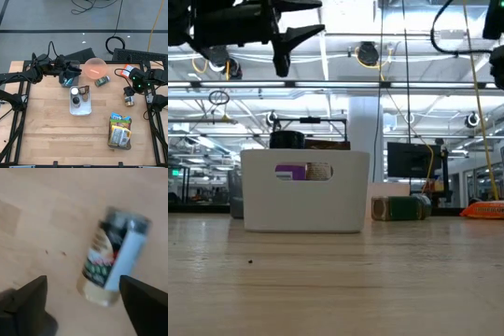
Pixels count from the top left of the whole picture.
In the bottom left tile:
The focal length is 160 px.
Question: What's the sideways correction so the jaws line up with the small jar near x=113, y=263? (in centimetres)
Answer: 4.0 centimetres to the right

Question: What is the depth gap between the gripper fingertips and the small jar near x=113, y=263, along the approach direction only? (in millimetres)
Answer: about 65 millimetres

